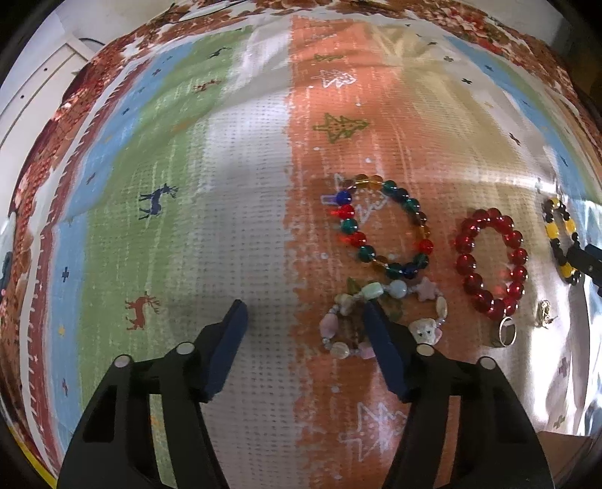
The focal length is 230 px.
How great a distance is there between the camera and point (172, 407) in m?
0.046

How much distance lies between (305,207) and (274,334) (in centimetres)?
7.5

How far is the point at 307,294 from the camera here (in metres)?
0.120

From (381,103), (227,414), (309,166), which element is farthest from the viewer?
(381,103)

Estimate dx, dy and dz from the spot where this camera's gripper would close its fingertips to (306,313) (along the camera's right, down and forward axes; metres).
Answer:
(0.001, -0.001, -0.014)

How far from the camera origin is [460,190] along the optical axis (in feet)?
0.439

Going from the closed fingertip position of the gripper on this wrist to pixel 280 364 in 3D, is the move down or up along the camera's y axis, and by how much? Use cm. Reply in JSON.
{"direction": "down", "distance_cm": 2.4}

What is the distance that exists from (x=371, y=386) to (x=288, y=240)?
0.304 feet

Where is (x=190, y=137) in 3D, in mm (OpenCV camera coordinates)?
(-96, -93, 160)

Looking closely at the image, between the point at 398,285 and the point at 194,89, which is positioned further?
the point at 194,89

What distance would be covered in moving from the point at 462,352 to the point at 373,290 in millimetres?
69

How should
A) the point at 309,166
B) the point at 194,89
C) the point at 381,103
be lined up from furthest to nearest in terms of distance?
the point at 194,89
the point at 381,103
the point at 309,166

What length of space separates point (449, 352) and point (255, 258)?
125 millimetres

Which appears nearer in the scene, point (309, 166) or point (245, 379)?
point (245, 379)

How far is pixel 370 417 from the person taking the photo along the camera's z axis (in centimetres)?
9.4

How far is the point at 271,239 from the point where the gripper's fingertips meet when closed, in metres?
0.044

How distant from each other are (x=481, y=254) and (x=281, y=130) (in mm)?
167

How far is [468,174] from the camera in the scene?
13.7 cm

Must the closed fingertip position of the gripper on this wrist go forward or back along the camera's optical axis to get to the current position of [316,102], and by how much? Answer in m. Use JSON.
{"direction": "forward", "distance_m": 0.038}

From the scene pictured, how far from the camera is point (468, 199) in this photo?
0.131m

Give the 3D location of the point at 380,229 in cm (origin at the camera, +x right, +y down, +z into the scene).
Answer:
(4.4, -1.1, 13.0)

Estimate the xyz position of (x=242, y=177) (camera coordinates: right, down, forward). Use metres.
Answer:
(-0.042, -0.048, 0.147)

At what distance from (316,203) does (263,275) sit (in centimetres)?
5.3

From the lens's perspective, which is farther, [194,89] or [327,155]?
[194,89]

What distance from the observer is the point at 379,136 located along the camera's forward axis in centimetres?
15.2

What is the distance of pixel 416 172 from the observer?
0.463 ft

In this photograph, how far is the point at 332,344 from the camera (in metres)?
0.110
